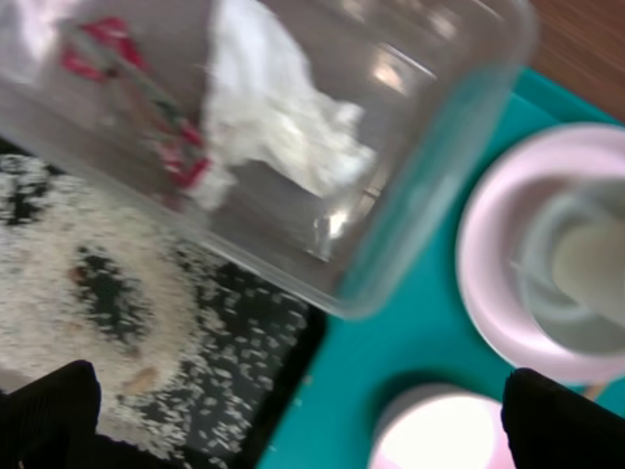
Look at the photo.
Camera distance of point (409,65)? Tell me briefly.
Estimated at 30.5 centimeters.

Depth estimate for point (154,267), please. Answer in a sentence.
It's 30.7 centimeters away.

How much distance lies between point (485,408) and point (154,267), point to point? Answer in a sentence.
My estimate is 25.4 centimeters.

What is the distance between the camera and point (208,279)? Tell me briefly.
About 31.1 centimeters from the camera.

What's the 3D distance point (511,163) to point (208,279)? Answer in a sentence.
They're about 23.5 centimeters apart.

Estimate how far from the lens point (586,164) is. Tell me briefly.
32.1 centimeters from the camera.

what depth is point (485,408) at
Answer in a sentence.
Point (485,408) sits about 29.3 centimeters away.

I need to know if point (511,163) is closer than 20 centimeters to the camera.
no

